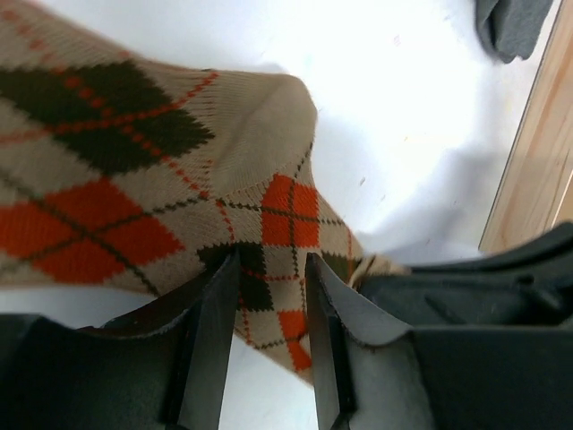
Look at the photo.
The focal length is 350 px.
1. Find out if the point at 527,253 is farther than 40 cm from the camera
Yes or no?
no
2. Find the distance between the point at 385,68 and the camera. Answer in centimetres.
That's 18.4 cm.
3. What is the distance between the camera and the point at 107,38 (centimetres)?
10.4 cm, roughly.
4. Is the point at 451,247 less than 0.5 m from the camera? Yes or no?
yes
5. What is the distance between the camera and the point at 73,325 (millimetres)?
Around 121 mm.
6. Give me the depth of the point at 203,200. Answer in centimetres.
Roughly 13.4 cm.
